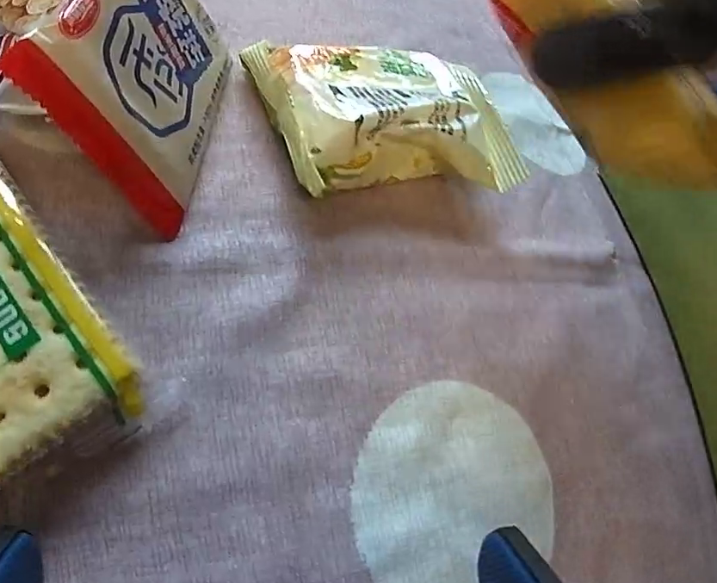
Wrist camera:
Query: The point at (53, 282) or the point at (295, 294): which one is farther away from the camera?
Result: point at (295, 294)
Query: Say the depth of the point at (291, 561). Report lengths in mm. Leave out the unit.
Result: 108
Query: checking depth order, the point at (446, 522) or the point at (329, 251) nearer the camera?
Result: point at (446, 522)
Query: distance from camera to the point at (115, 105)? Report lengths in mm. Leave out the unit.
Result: 112
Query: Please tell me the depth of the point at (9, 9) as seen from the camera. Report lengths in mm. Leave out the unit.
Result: 110
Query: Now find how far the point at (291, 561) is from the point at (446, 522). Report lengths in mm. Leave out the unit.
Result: 44
